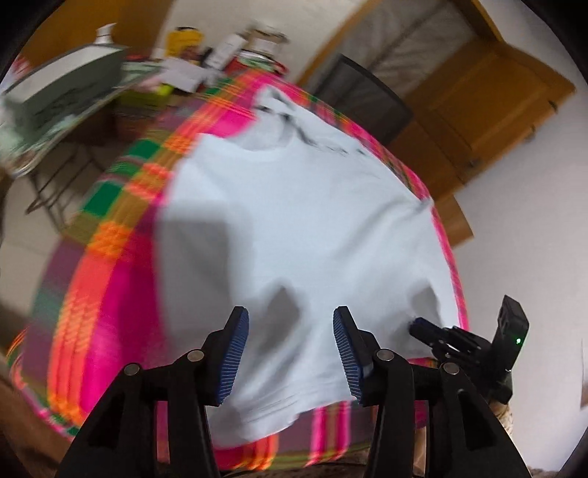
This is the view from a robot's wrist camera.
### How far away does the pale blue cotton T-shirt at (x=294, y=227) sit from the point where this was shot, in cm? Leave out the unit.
24.3

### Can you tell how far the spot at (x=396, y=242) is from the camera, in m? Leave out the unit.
0.357

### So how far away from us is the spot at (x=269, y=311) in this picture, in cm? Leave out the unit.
18.1

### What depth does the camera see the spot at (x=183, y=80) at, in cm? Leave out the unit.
78.1

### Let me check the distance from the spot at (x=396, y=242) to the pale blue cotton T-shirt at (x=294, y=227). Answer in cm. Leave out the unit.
20.8

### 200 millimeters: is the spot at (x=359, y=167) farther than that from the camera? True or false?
True.

